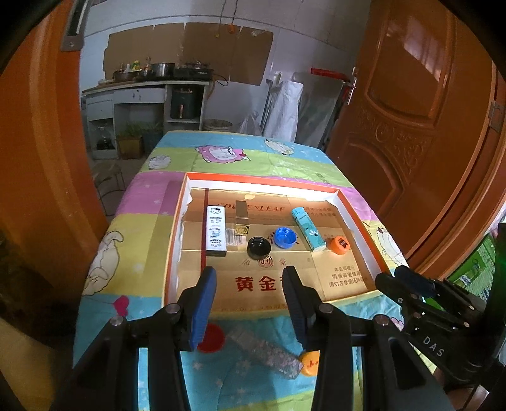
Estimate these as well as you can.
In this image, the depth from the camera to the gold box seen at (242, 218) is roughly 25.9 centimetres.
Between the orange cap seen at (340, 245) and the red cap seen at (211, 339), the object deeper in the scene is the orange cap.
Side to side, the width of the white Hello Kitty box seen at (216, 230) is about 2.7 centimetres.
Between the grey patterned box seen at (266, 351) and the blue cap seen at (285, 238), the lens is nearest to the grey patterned box.
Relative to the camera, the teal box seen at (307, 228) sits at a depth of 28.5 centimetres.
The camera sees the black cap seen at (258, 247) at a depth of 24.2 centimetres.
